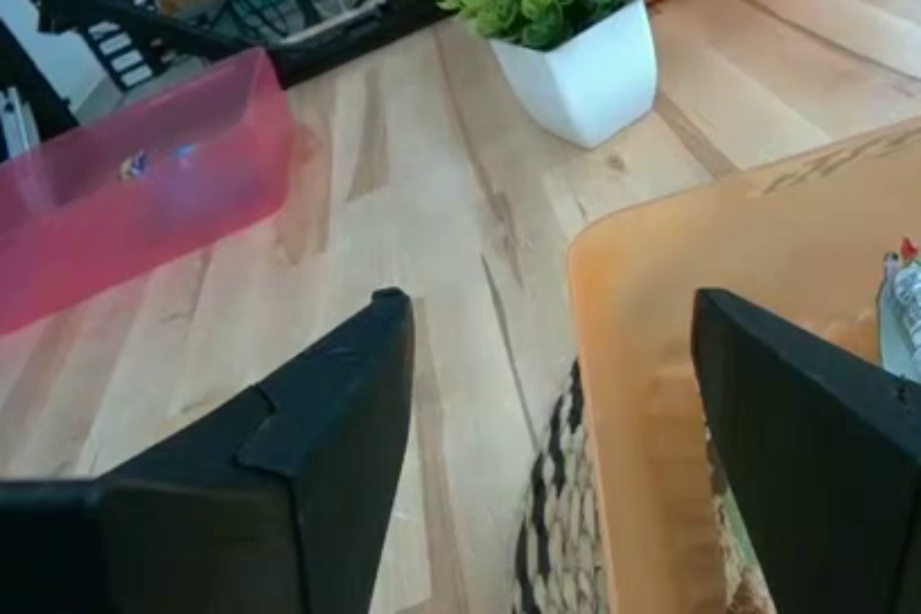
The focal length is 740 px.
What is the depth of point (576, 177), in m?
0.398
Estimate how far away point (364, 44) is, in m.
0.717
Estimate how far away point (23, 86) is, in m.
0.678
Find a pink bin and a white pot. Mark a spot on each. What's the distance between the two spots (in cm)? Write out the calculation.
Pink bin: pixel (134, 188), depth ~ 47.0 cm
White pot: pixel (585, 84), depth ~ 38.6 cm
Difference across the image ~ 28.5 cm
Depth difference = 47.0 - 38.6 = 8.4 cm
Total distance = sqrt(difference across the image**2 + depth difference**2) = sqrt(28.5**2 + 8.4**2) = 29.7 cm
